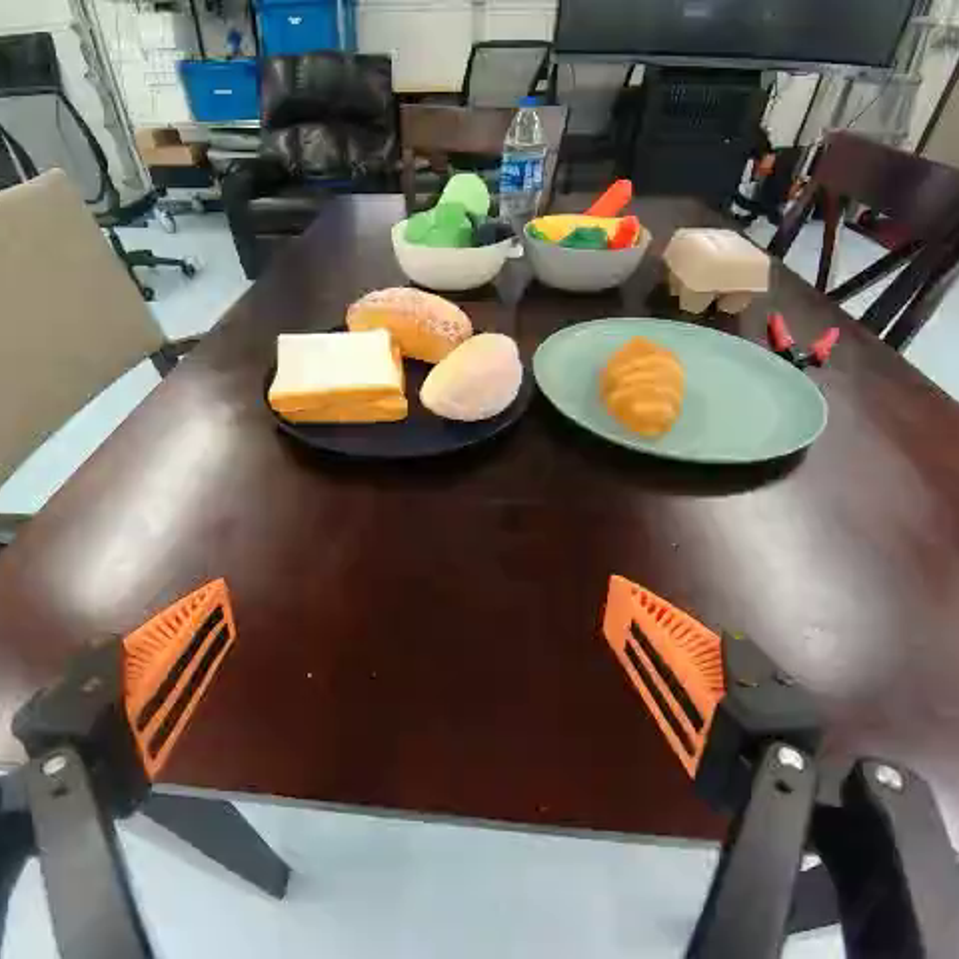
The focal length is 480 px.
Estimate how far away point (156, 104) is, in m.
2.839
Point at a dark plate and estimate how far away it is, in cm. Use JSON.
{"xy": [396, 438], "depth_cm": 39.7}
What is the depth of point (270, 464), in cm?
38.7
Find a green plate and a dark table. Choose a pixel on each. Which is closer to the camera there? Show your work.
Green plate: pixel (778, 418), depth ≈ 41.9 cm
Dark table: pixel (420, 528), depth ≈ 33.5 cm
Depths: 33.5 < 41.9
Closer to the camera: dark table
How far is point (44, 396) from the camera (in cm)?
60.7
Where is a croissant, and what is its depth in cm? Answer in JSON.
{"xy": [640, 390], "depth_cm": 40.4}
